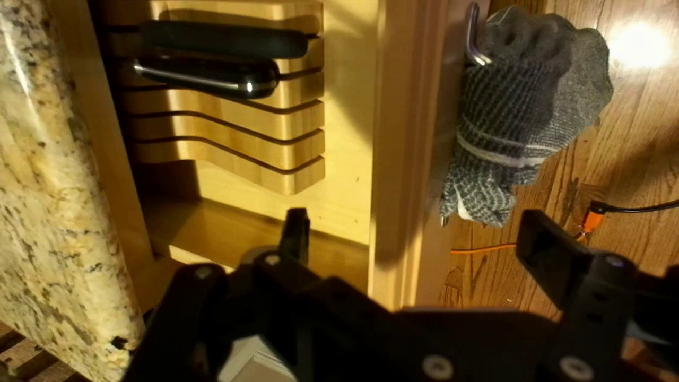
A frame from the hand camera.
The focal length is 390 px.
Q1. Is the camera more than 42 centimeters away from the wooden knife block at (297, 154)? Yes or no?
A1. No

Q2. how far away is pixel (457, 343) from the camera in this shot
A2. The camera is 8.6 centimeters from pixel (457, 343).

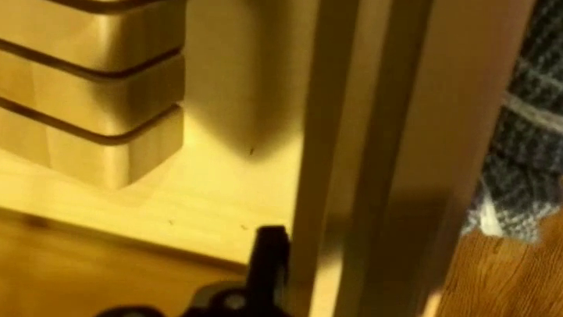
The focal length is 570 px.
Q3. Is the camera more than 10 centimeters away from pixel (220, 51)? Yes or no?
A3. Yes

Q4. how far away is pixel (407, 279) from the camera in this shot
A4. The camera is 13.3 centimeters from pixel (407, 279).

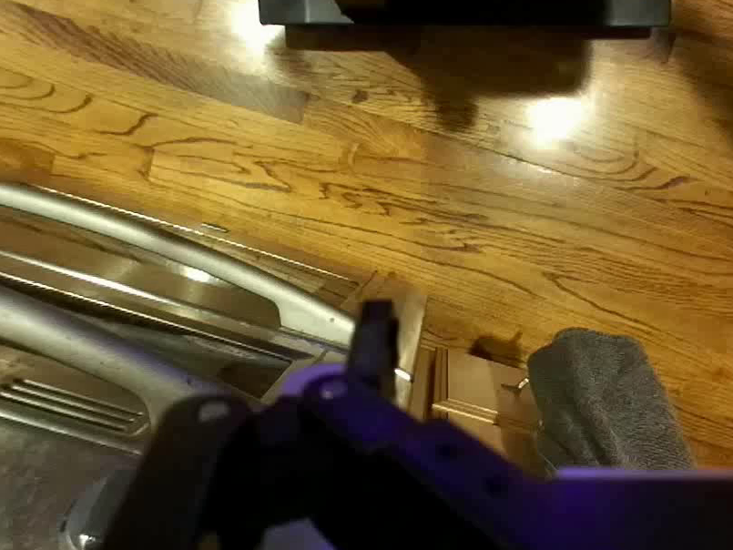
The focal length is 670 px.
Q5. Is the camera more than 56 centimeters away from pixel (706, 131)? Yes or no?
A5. Yes

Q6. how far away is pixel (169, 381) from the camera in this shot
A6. The camera is 39.5 centimeters from pixel (169, 381).

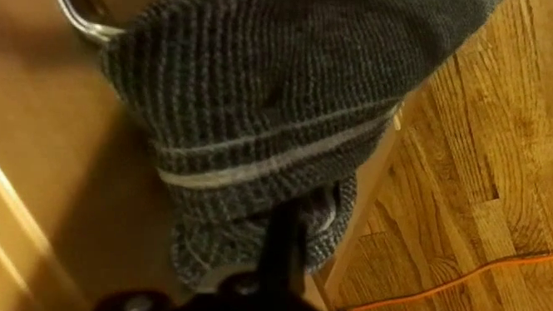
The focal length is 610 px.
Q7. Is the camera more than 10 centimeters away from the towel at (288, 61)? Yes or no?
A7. Yes

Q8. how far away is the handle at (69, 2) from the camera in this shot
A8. The camera is 19.5 centimeters from the handle at (69, 2).

